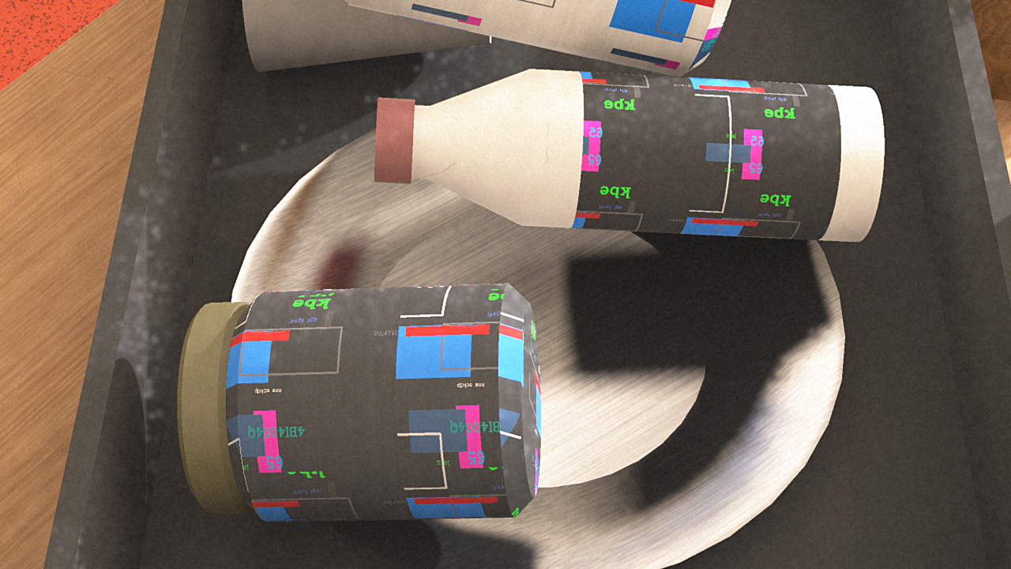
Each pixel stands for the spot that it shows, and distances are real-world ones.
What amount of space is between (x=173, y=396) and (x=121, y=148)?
0.425 ft

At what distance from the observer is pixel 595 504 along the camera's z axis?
559 mm

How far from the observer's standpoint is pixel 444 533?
0.55 metres

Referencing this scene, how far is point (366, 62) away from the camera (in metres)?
0.70

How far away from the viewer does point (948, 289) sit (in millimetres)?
610

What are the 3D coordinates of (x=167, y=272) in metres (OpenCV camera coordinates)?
(-0.120, -0.004, 0.591)

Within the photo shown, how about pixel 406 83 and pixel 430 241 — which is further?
pixel 406 83

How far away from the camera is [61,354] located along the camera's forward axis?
2.012 feet

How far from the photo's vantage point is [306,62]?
2.200 feet

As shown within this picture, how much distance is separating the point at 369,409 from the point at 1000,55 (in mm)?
328

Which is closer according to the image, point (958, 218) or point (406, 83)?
point (958, 218)

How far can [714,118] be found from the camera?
1.880 ft

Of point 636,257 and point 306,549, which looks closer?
point 306,549

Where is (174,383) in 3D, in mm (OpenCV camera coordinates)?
(-120, 36, 601)

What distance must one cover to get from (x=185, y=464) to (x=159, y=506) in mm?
75

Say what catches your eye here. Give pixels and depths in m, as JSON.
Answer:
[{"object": "jar", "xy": [363, 405], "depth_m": 0.488}]

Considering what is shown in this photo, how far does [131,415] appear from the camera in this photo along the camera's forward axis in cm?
54.1

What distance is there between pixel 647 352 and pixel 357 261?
0.11m
